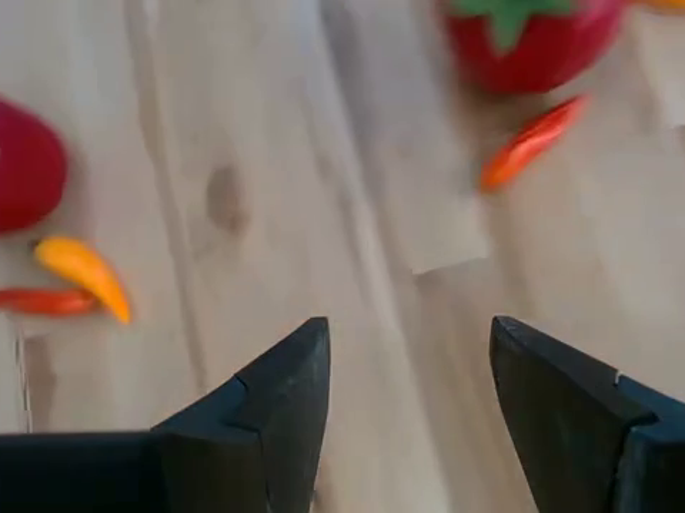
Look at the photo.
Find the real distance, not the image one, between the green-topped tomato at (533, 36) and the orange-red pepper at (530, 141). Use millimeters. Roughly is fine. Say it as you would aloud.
forty-five millimetres
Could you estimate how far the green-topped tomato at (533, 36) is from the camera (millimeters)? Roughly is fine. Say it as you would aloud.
one hundred forty-eight millimetres
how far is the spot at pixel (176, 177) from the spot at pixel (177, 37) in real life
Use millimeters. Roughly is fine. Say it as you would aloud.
seventy-four millimetres
